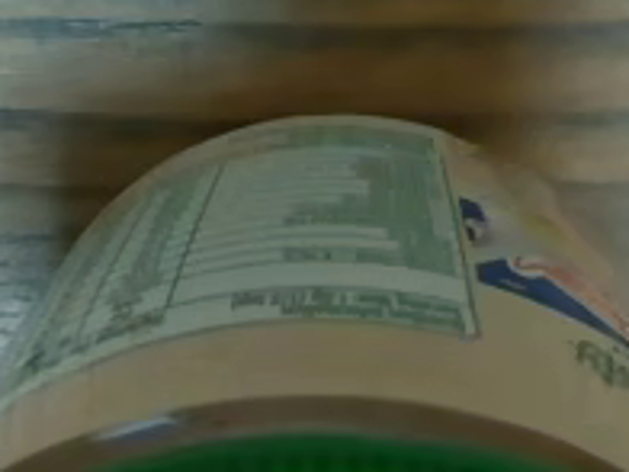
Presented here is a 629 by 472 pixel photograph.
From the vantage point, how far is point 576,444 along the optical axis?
0.218 feet

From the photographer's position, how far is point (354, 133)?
10.8 centimetres

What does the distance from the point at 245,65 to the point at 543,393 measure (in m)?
0.053

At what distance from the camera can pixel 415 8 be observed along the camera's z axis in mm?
105

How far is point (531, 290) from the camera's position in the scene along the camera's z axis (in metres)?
0.083

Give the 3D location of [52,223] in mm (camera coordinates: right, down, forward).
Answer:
(-29, -2, 116)

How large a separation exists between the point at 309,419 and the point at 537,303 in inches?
0.95

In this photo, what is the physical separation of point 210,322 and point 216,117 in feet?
0.132

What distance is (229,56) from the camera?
108 millimetres

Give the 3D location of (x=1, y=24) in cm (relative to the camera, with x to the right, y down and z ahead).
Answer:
(-3.2, -2.2, 10.7)

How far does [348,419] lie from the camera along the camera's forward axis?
0.213 ft

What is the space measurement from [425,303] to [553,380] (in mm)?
11

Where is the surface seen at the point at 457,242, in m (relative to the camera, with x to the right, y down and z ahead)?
(0.012, 0.000, 0.087)

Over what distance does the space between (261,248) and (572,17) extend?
4.4 cm

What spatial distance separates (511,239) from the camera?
0.091 metres

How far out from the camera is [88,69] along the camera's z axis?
10.9 cm

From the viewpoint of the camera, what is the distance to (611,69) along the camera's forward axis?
0.107 metres
